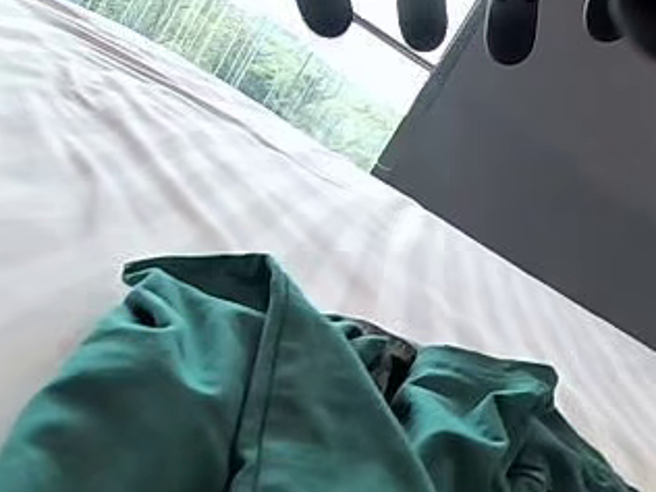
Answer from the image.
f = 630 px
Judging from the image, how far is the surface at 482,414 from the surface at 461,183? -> 1.738 m.
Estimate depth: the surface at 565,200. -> 1.882 m.
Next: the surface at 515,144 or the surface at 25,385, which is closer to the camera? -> The surface at 25,385.
